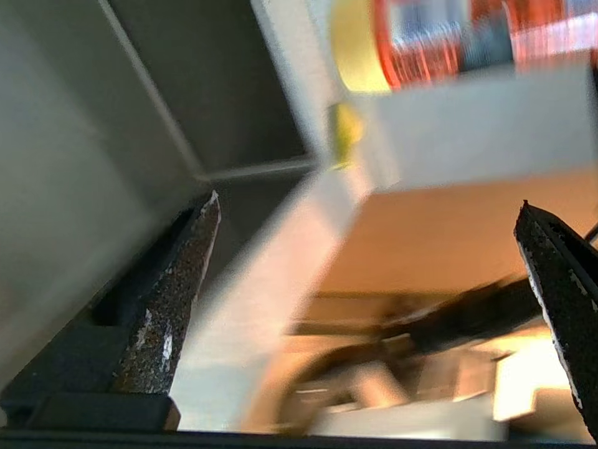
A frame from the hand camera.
Q1. Tell me how far it is between the spot at (329,166) and the spot at (173,103). In cm, please.
A1. 23.1

Q2. Can you see whether the spot at (275,182) or the spot at (575,20) is farther from the camera?
A2. spot at (275,182)

Q3. Work out which of the spot at (173,103) and the spot at (433,413) is closer to the camera.
A3. spot at (433,413)

Q4. Can you estimate how far the spot at (441,414) is from the spot at (575,20)? In cm, please.
A4. 40.7

